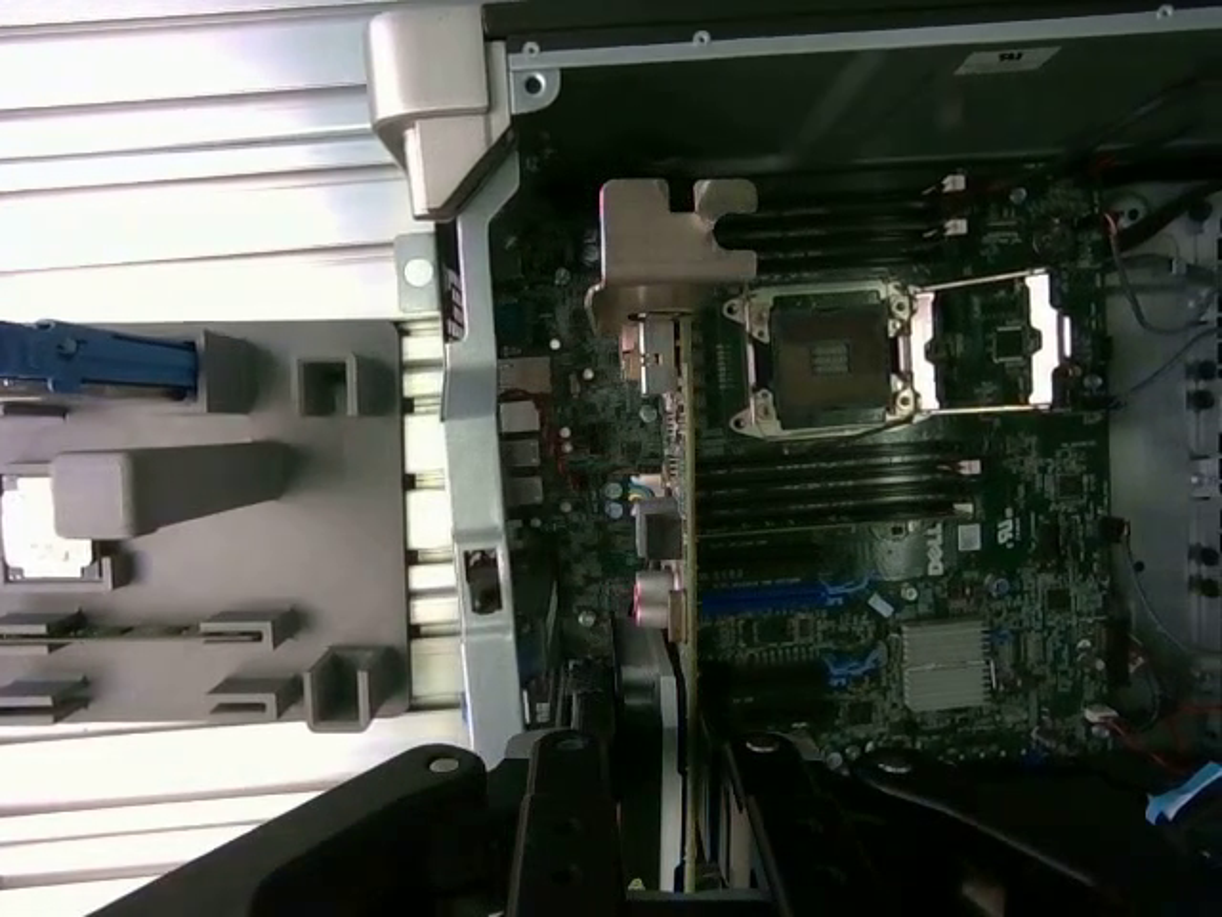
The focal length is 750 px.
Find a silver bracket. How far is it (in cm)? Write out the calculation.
Position in the image: (440, 85)
Edge pixels: (371, 115), (508, 108)
Size in pixels = sqrt((508 - 371)^2 + (115 - 108)^2) = 137 px
Physical size ≈ 4.1 cm
Distance = focal length * physical size / size in pixels = 750 * 4.1 / 137 = 22.4 cm
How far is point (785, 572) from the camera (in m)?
0.38
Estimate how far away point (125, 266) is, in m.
0.38
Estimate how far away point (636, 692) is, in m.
0.14
